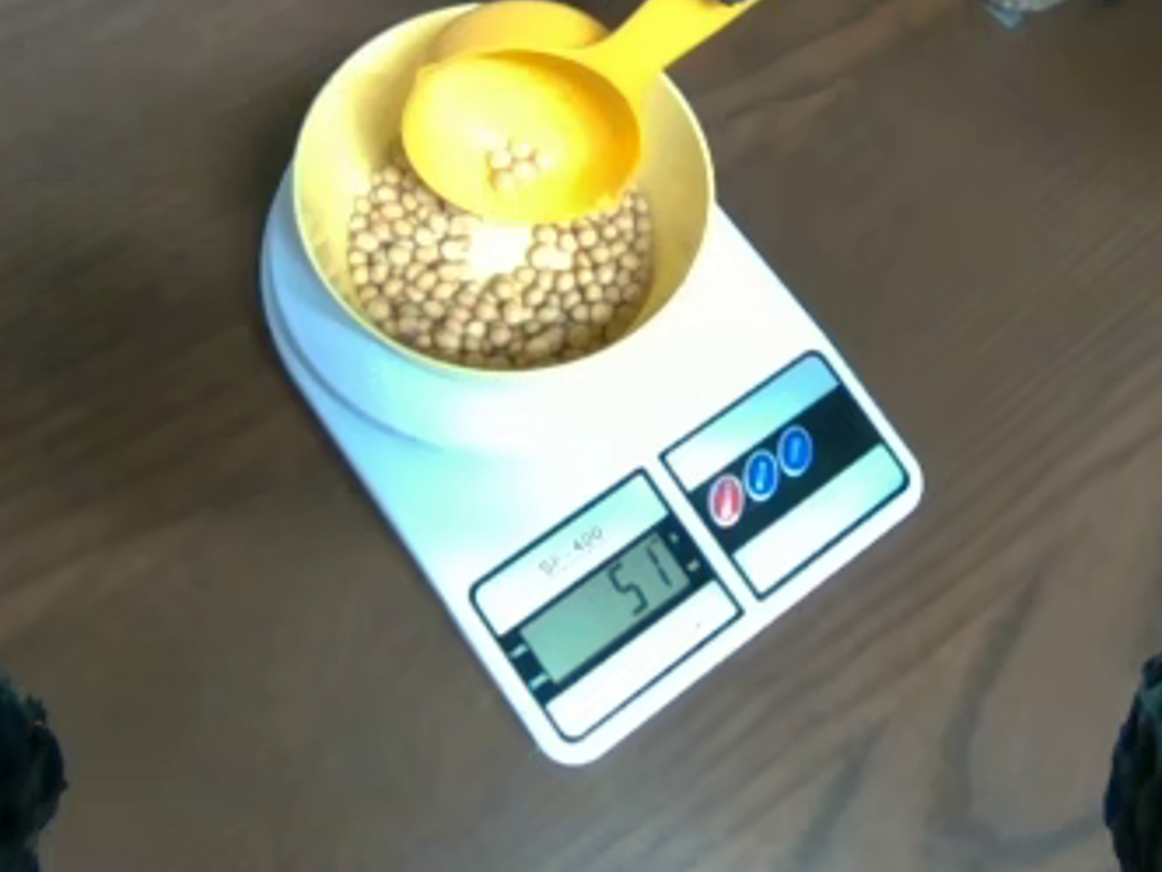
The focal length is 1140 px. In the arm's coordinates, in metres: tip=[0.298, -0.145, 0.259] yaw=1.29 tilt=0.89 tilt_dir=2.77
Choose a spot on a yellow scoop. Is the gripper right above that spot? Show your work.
Yellow scoop: pixel (526, 106)
Where the gripper would land: (492, 825)
Offset right in the image ≈ -0.002 m
Offset up in the image ≈ 0.172 m
Image right, in the arm's axes = (cos(yaw), sin(yaw)) = (cos(1.29), sin(1.29)) = (0.277, 0.961)
Image up, in the arm's axes = (-sin(yaw), cos(yaw)) = (-0.961, 0.277)
Move = offset right · image right + offset up · image up = -0.002 · (0.277, 0.961) + 0.172 · (-0.961, 0.277) = (-0.166, 0.046) m
New position = tip + move = (0.298, -0.145) + (-0.166, 0.046) = (0.132, -0.099) m
Length of the move = √((-0.166)² + 0.046²) = 0.172 m
Lined up (within 0.02 m)? 0.172 ≥ 0.02, so no
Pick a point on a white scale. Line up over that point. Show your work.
White scale: pixel (628, 499)
Where the gripper would land: (492, 825)
Offset right in the image ≈ 0.037 m
Offset up in the image ≈ 0.094 m
Image right, in the arm's axes = (cos(yaw), sin(yaw)) = (cos(1.29), sin(1.29)) = (0.277, 0.961)
Image up, in the arm's axes = (-sin(yaw), cos(yaw)) = (-0.961, 0.277)
Move = offset right · image right + offset up · image up = 0.037 · (0.277, 0.961) + 0.094 · (-0.961, 0.277) = (-0.080, 0.062) m
New position = tip + move = (0.298, -0.145) + (-0.080, 0.062) = (0.218, -0.083) m
Length of the move = √((-0.080)² + 0.062²) = 0.101 m
Lined up to begin with (within 0.02 m)? 0.101 ≥ 0.02, so no
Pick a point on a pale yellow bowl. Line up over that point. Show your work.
Pale yellow bowl: pixel (348, 145)
Where the gripper would land: (492, 825)
Offset right in the image ≈ -0.053 m
Offset up in the image ≈ 0.184 m
Image right, in the arm's axes = (cos(yaw), sin(yaw)) = (cos(1.29), sin(1.29)) = (0.277, 0.961)
Image up, in the arm's axes = (-sin(yaw), cos(yaw)) = (-0.961, 0.277)
Move = offset right · image right + offset up · image up = -0.053 · (0.277, 0.961) + 0.184 · (-0.961, 0.277) = (-0.192, 0.000) m
New position = tip + move = (0.298, -0.145) + (-0.192, 0.000) = (0.106, -0.145) m
Length of the move = √((-0.192)² + 0.000²) = 0.192 m
Lined up to begin with (within 0.02 m)? 0.192 ≥ 0.02, so no
